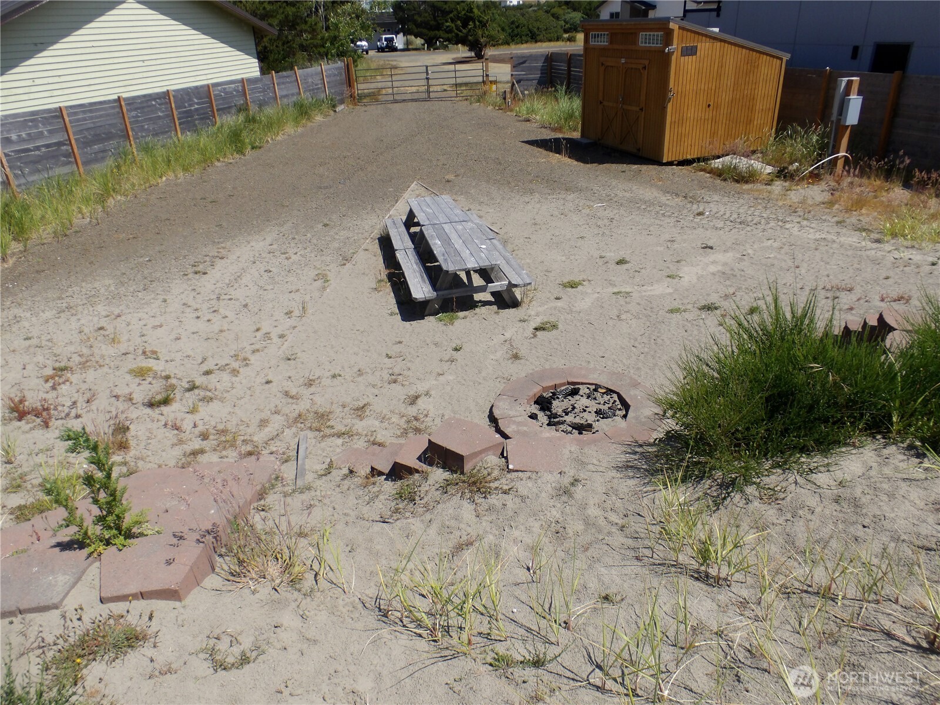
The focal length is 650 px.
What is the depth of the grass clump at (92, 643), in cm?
245.1
